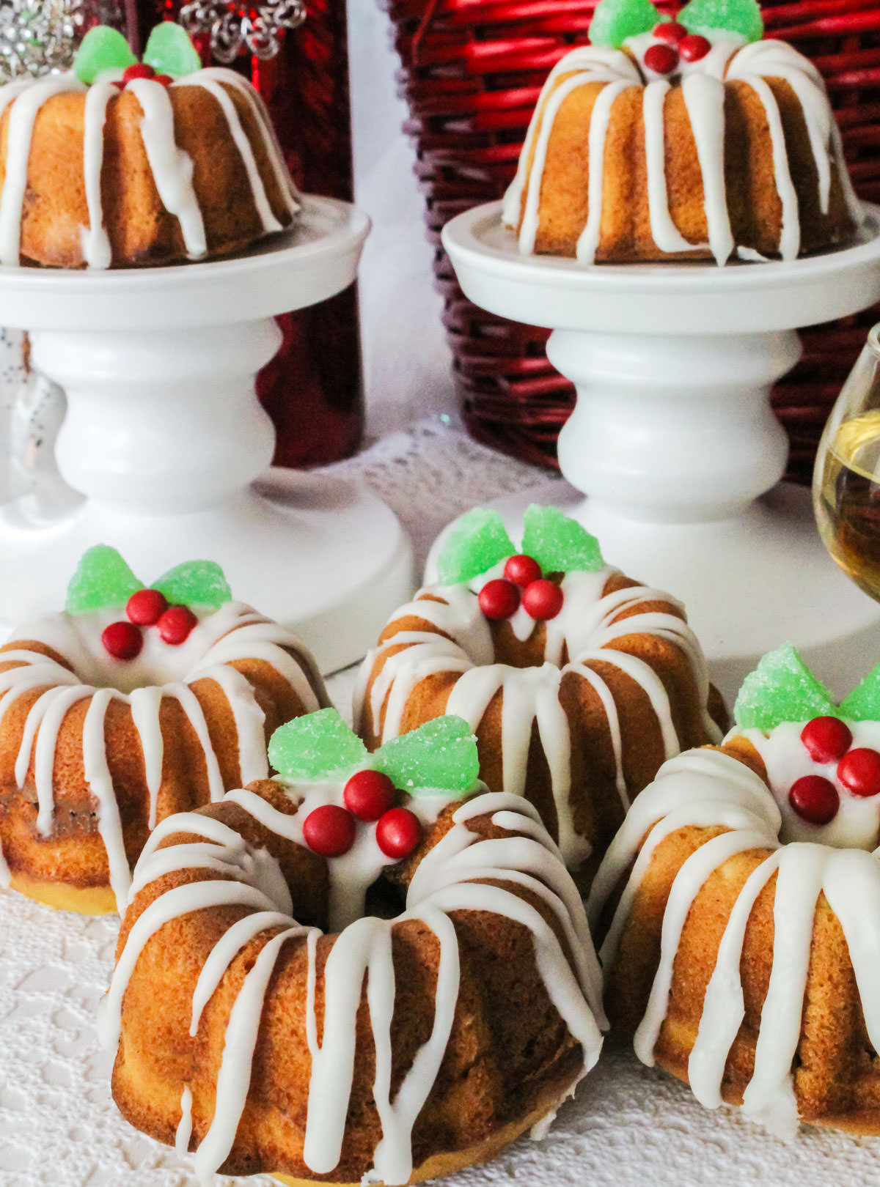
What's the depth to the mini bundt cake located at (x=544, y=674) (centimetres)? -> 51.4 cm.
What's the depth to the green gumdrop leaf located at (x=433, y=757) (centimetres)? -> 46.4 cm.
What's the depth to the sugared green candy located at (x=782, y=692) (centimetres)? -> 48.6 cm.
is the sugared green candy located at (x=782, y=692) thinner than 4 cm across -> Yes.
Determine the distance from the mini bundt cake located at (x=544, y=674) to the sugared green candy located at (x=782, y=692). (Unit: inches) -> 2.3 in.
